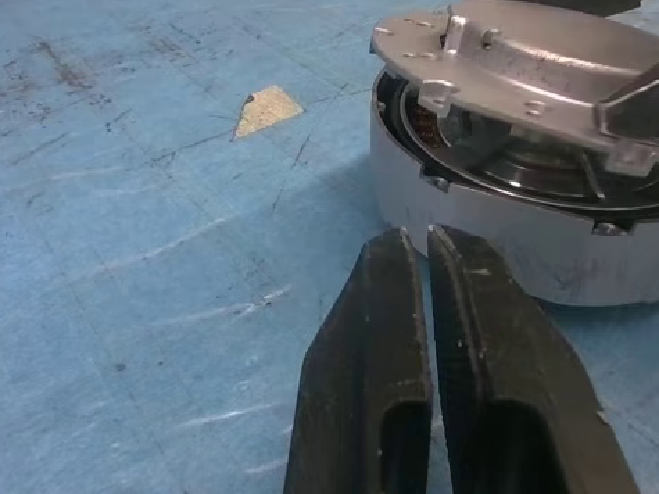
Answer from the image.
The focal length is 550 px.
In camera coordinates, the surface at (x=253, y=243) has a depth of 6 inches.
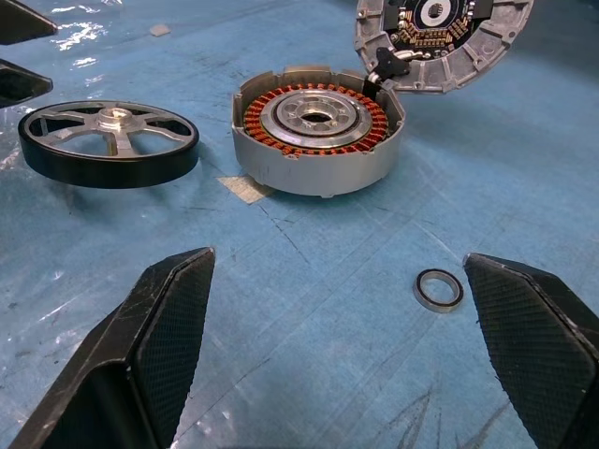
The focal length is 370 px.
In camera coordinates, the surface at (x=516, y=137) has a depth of 9 inches.
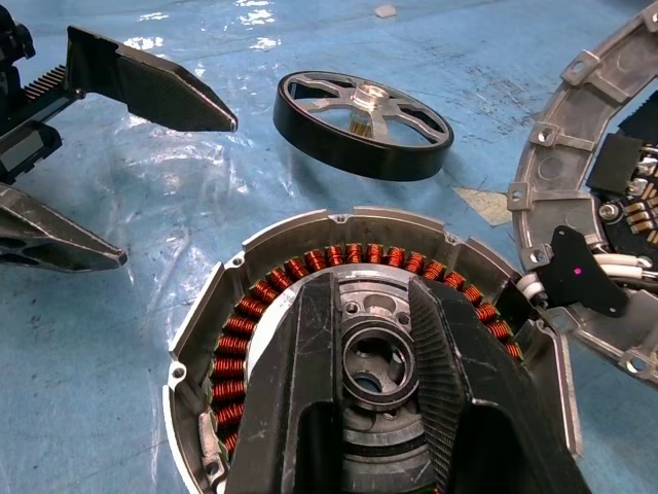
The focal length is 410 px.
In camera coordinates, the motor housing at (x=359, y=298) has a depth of 4 inches.
